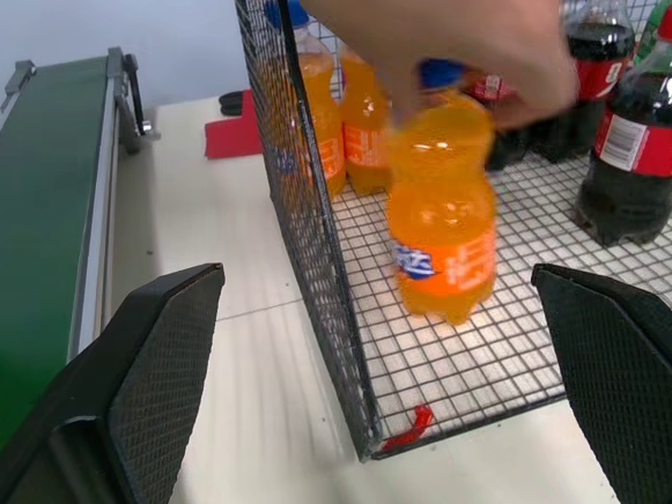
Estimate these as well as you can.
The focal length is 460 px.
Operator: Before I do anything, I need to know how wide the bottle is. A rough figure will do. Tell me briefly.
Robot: I'd say 58 mm.
